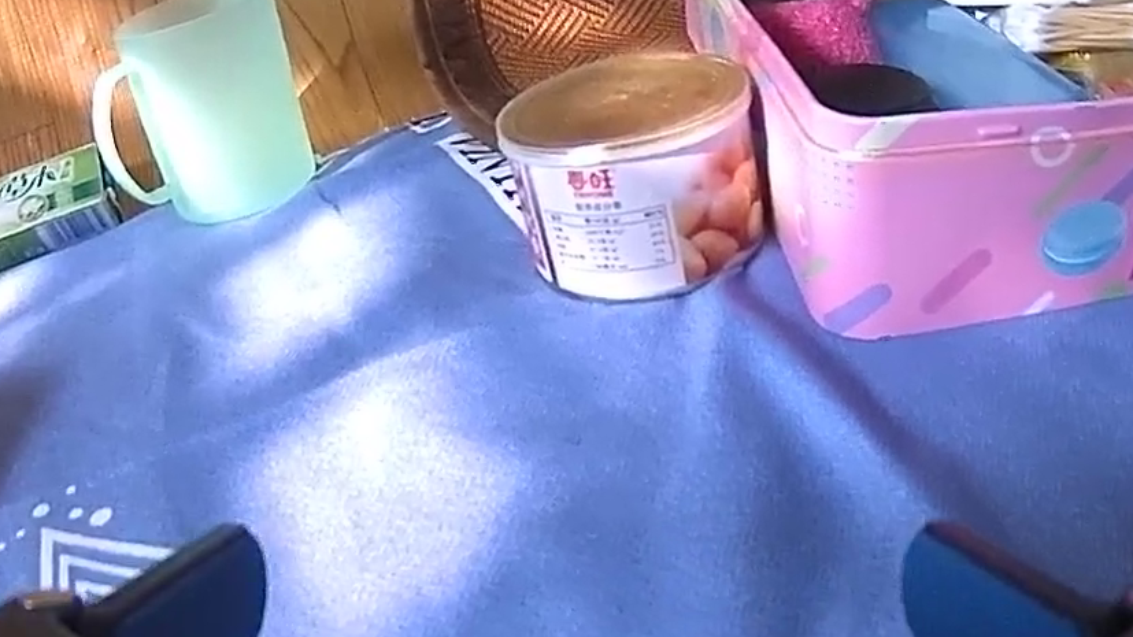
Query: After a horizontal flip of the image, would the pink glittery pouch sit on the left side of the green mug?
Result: yes
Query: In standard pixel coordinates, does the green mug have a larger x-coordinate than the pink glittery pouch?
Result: no
